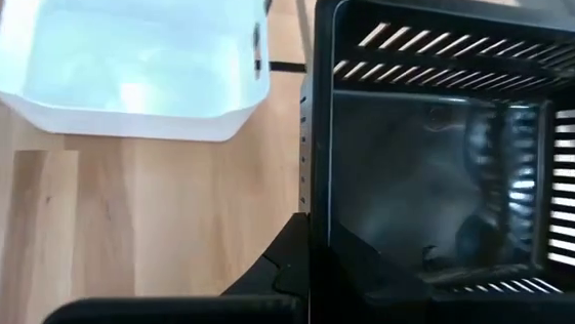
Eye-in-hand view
> Please report the distance between the lens and the surface at (558, 175). Give it in centimetres.
18.6 cm
> Please report the distance between the lens and the surface at (369, 131). Give it in centimetres.
16.6 cm
> Please report the distance between the lens and the surface at (29, 65). Give it in centimetres.
27.5 cm
